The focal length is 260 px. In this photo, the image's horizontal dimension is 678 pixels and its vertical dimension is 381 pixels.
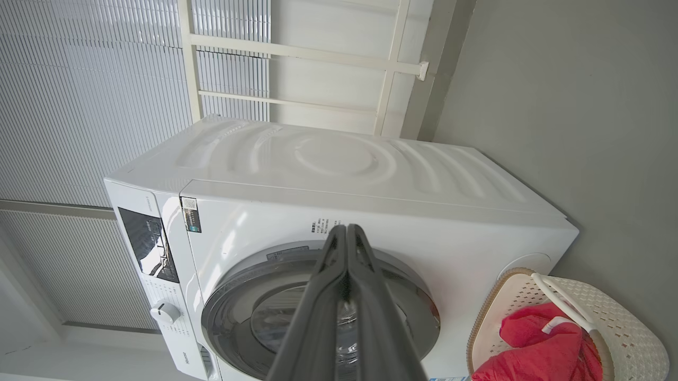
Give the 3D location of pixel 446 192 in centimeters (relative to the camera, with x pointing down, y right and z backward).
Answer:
(0.5, 19.9, -47.8)

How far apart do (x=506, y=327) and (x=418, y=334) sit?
16.0cm

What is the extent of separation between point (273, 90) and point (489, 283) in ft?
3.650

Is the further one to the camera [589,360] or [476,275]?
[476,275]

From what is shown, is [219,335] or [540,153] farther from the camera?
[540,153]

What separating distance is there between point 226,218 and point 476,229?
1.348ft

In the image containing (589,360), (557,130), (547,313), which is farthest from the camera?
(557,130)

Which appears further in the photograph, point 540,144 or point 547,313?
point 540,144

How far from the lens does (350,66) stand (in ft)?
3.767

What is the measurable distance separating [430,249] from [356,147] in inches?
11.54

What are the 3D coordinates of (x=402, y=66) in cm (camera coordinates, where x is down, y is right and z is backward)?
(-51.8, 27.2, -108.8)

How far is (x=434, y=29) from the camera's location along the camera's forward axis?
43.16 inches

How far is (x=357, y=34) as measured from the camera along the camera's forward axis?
1109mm

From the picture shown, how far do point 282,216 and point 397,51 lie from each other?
3.148ft

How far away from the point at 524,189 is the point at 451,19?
31.30 inches

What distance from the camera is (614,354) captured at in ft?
0.892

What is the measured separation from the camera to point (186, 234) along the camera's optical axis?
0.436 m

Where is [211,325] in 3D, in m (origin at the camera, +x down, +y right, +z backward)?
(0.249, -0.233, -0.476)

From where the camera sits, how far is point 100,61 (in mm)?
1046

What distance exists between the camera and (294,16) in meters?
1.073

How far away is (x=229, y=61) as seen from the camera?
1089 millimetres

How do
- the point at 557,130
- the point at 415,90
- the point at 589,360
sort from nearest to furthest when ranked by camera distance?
the point at 589,360 → the point at 557,130 → the point at 415,90

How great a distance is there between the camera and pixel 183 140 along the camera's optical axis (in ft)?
1.790
